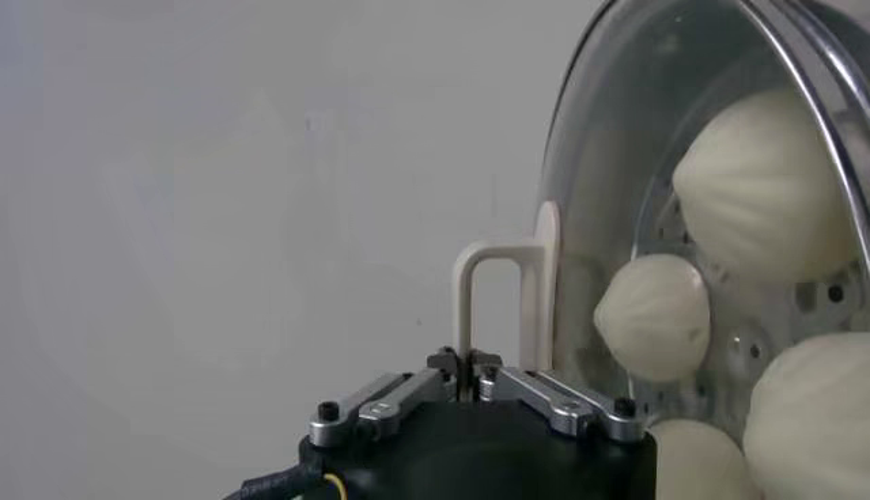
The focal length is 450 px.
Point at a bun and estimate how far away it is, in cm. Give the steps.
Position in the image: (653, 317)
Edges: (652, 254), (652, 382)
Span in pixels = 382 − 254 = 128 px
True span ≈ 7.6 cm
Distance = focal length × true span ÷ span in pixels = 450 × 7.6 ÷ 128 = 26.7 cm
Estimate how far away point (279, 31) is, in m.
0.492
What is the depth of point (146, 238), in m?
0.514
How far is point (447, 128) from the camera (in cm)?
50.5
